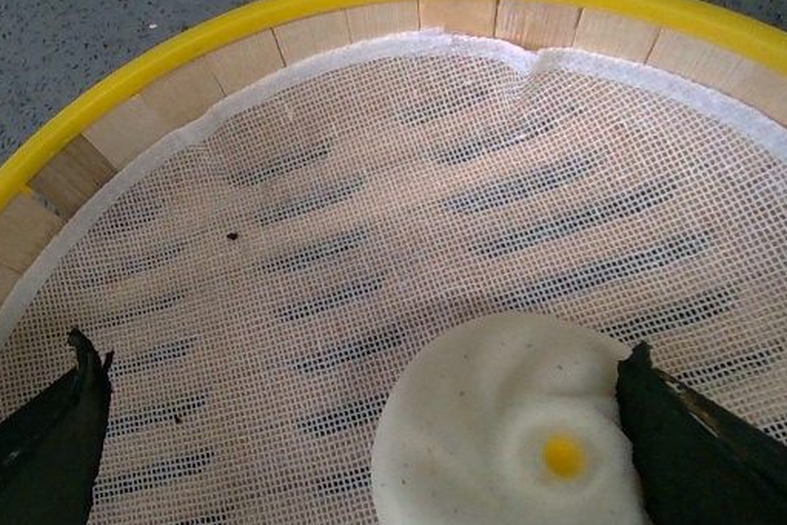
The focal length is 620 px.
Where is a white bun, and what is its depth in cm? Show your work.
Pixel: (510, 490)
Opposite edges: (375, 512), (630, 452)
Span in the image = √((630 - 375)² + (512 - 452)²) = 262 px
Physical span ≈ 4.1 cm
Distance from the camera = focal length · physical span / span in the image = 620 · 4.1 / 262 = 9.7 cm
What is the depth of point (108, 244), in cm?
16.1
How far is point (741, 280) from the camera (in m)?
0.126
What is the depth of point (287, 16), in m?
0.143
